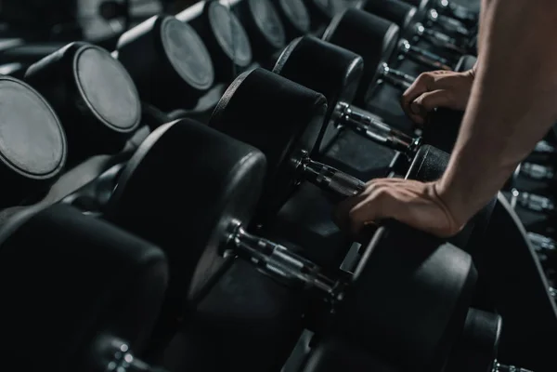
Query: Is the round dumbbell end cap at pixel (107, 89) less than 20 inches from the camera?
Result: Nope
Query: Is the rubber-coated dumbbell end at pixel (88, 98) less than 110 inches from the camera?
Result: Yep
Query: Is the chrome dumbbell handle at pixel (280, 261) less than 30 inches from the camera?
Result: Nope
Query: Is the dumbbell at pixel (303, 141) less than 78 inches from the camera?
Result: Yep
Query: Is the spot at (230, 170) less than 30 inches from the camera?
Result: Nope
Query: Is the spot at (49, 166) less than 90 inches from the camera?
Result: Yep
